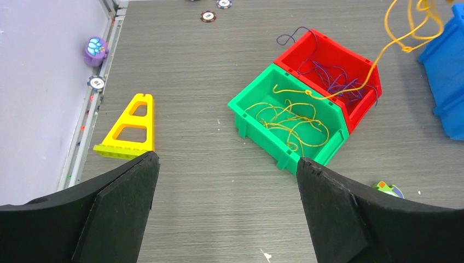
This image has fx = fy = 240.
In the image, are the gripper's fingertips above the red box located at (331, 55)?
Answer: no
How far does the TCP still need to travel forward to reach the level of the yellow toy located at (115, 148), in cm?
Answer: approximately 16.0 centimetres
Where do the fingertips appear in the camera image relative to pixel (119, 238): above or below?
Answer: above
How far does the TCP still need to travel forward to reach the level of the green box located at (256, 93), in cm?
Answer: approximately 24.4 centimetres
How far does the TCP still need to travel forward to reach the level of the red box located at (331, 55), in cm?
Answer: approximately 32.4 centimetres
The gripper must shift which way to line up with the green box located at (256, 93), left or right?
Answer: right
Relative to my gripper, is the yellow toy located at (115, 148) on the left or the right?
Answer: left
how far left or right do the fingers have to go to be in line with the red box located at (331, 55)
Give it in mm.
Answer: right 196 millimetres
